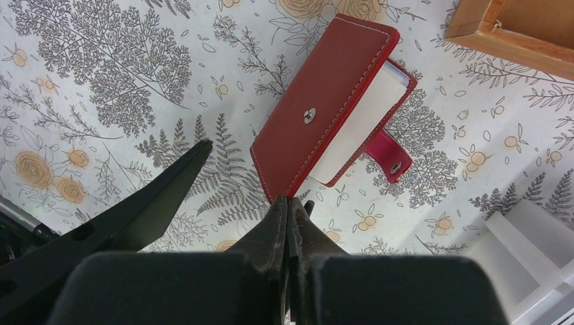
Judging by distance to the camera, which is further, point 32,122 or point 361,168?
point 32,122

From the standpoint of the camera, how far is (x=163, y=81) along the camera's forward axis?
235 millimetres

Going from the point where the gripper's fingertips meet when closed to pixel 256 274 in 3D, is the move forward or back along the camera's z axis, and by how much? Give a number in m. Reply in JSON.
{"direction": "back", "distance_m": 0.108}

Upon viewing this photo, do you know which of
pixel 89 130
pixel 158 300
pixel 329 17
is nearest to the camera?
pixel 158 300

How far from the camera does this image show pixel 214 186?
262 millimetres

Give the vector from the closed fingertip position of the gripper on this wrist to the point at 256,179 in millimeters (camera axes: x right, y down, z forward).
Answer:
(-28, -6, 104)

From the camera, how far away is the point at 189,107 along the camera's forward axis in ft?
0.786

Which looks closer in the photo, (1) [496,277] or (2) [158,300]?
(2) [158,300]

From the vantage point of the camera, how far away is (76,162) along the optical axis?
10.81 inches

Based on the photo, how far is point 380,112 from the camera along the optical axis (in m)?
0.177

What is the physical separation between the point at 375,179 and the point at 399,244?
0.065 meters

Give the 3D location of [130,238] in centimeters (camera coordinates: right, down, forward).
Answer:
(-8.3, 3.8, 15.1)

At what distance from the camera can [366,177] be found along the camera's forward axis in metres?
0.238

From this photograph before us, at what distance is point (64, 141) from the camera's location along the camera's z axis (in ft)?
0.881

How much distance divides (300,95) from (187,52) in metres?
0.111

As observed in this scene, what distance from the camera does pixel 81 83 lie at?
0.807 feet

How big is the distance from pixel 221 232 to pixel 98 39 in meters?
0.192

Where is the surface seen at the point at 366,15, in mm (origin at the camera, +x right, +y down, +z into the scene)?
(52, -102, 198)

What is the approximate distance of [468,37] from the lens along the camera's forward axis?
16.3cm

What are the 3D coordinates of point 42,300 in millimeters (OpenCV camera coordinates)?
(-99, 54, 116)

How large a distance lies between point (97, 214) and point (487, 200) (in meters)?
0.358

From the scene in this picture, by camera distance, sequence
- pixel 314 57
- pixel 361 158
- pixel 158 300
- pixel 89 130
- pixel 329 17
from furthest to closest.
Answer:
pixel 89 130 → pixel 361 158 → pixel 329 17 → pixel 314 57 → pixel 158 300

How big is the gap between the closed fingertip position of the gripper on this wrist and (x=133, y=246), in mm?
89

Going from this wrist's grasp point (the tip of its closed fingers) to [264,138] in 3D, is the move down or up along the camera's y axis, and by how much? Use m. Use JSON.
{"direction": "up", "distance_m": 0.036}

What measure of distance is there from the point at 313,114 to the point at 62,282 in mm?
134

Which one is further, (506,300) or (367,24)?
(506,300)

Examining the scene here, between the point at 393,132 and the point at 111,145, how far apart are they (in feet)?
0.800
